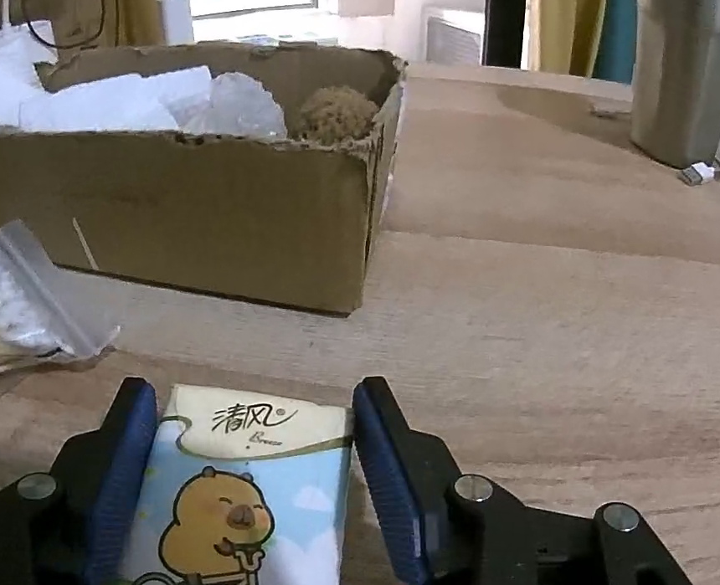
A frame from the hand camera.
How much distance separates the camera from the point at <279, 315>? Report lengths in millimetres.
Maybe 185 millimetres.

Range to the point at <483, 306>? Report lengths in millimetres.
That's 194 millimetres.

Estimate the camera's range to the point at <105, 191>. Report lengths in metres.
The camera is 0.160 metres from the point at <105, 191>.

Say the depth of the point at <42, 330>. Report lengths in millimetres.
About 140 millimetres.

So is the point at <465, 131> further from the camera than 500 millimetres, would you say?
no

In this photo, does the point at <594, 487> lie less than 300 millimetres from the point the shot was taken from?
yes

